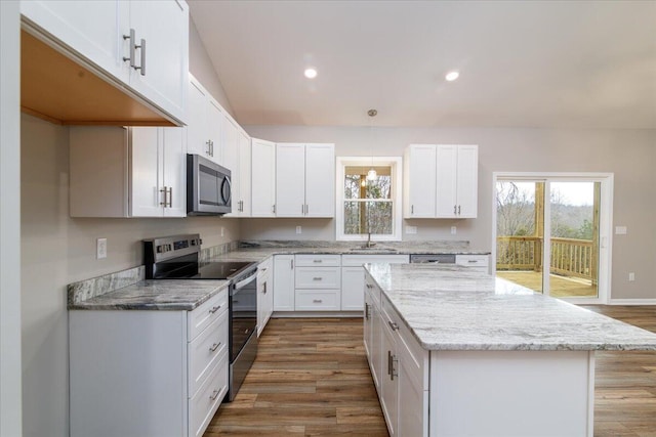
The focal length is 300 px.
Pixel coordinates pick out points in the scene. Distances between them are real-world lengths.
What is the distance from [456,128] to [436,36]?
1.69 metres

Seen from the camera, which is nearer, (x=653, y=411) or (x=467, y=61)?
(x=653, y=411)

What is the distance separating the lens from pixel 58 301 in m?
1.48

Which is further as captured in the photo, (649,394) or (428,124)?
(428,124)

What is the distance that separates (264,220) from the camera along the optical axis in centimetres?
447

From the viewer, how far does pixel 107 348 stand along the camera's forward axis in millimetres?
1538

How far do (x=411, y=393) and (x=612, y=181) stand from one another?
17.5ft

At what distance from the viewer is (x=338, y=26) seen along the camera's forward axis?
10.0ft

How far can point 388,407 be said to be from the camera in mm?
1757

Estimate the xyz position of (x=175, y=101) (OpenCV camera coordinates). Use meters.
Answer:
(-0.73, -0.56, 1.43)

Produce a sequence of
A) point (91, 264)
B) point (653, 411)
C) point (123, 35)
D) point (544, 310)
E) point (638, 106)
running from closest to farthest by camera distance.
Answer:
1. point (123, 35)
2. point (544, 310)
3. point (91, 264)
4. point (653, 411)
5. point (638, 106)

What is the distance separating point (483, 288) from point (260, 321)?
87.4 inches

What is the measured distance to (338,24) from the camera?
3033 millimetres

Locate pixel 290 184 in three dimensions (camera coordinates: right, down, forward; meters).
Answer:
(-0.52, -0.47, 4.10)

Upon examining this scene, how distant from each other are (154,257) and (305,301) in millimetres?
2158

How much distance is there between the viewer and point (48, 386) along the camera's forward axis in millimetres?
1438

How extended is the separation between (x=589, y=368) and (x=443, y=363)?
55 centimetres

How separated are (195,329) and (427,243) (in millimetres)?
3660

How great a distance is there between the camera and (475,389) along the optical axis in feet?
3.67

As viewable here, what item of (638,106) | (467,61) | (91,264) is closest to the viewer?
(91,264)

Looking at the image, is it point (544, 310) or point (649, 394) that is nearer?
point (544, 310)

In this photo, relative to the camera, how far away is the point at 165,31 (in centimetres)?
137

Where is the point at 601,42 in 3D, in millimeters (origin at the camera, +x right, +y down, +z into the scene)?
(2969, -1916, 3236)
